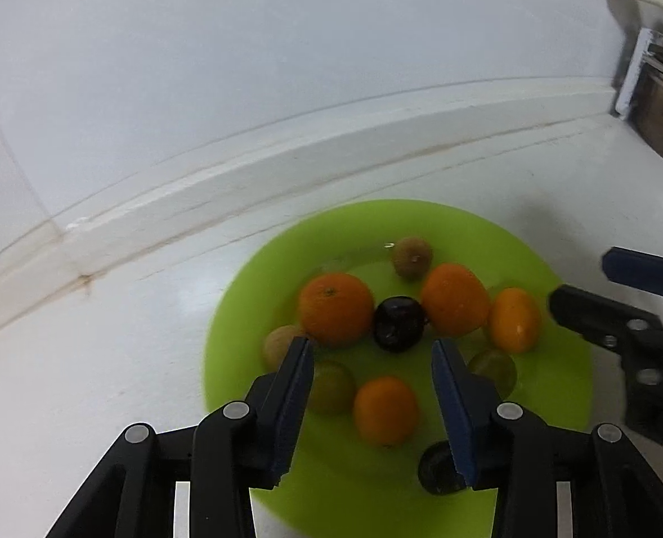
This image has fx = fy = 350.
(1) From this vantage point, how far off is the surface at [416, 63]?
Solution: 9.7 inches
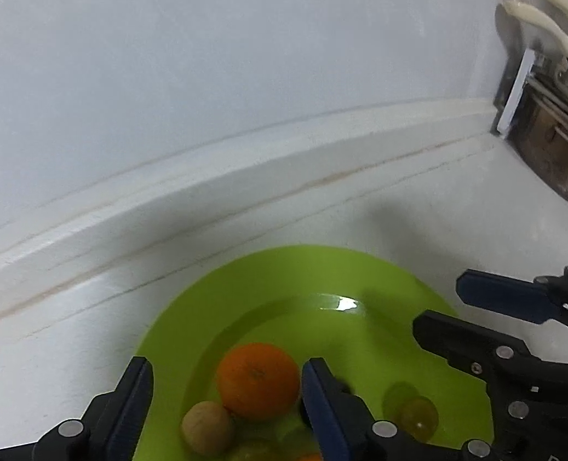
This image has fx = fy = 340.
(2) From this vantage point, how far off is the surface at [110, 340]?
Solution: 7.2 inches
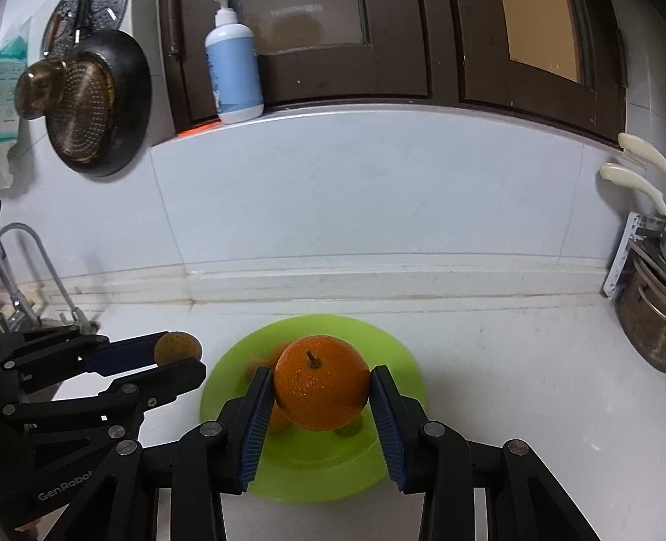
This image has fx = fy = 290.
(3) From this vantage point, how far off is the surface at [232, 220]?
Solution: 14.3 inches
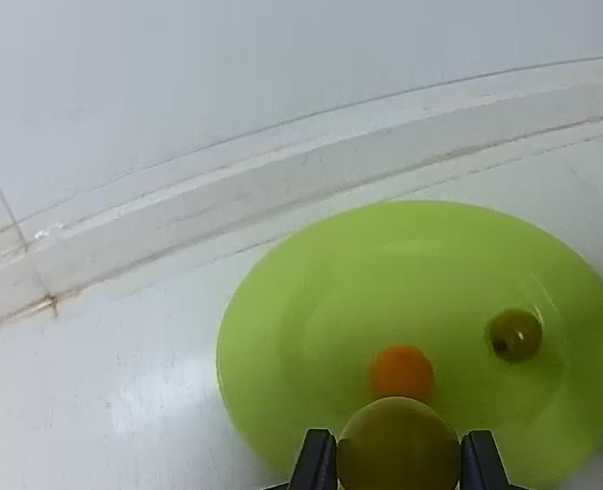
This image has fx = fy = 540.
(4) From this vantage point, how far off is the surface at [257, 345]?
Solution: 11.1 inches
